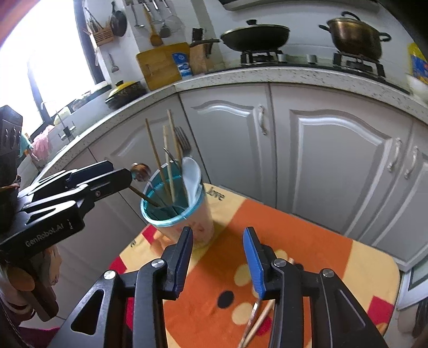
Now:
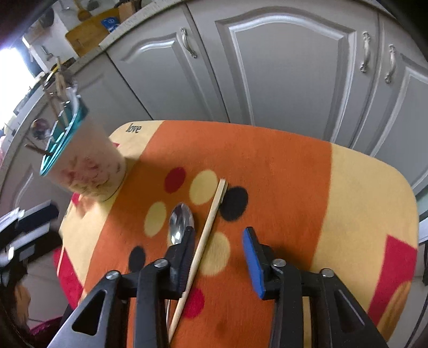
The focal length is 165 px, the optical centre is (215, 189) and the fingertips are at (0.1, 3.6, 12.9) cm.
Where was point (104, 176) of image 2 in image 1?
[203, 236]
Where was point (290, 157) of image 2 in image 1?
[329, 249]
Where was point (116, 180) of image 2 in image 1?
[207, 239]
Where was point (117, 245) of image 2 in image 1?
[206, 287]
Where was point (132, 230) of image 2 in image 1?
[221, 279]
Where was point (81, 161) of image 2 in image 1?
[196, 225]
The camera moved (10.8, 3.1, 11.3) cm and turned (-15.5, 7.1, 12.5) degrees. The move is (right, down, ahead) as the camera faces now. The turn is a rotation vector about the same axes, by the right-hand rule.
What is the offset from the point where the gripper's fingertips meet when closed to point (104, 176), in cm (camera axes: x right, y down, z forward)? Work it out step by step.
Match in image 1: (203, 236)
Lens distortion: too large to triangulate
Depth by eye ≈ 19.5 cm
Right of the camera ≈ -15.8 cm
Down from the camera ≈ -1.9 cm
Offset = (right, down, depth) − fingertips = (-15.8, -1.9, 19.5) − (0.1, 3.6, 12.9) = (-15.9, -5.5, 6.6) cm
Between the fingers? no
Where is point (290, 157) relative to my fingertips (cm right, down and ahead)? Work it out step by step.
Match in image 1: (329, 249)
Lens distortion: too large to triangulate
Depth by eye ≈ 16.5 cm
Right of the camera ≈ 8.2 cm
Down from the camera ≈ -3.6 cm
Offset = (right, down, depth) − fingertips = (8.2, -3.6, 16.5) − (0.1, 3.6, 12.9) = (8.1, -7.2, 3.6) cm
Between the fingers? no
